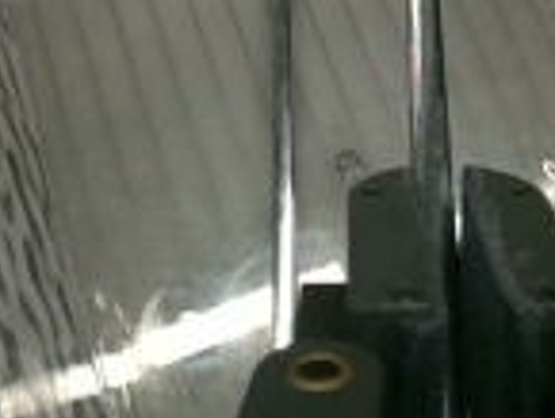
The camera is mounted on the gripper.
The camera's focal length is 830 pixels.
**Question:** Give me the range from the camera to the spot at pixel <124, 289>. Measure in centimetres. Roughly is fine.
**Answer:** 21 cm.

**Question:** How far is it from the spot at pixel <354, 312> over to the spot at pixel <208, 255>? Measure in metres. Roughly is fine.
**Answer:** 0.14 m.

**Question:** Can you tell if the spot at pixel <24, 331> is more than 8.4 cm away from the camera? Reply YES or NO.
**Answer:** YES.

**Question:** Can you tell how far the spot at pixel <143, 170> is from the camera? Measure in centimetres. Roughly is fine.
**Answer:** 22 cm.

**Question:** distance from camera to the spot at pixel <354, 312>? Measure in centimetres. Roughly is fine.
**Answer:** 8 cm.

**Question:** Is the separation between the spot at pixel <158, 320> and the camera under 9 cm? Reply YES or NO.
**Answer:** NO.

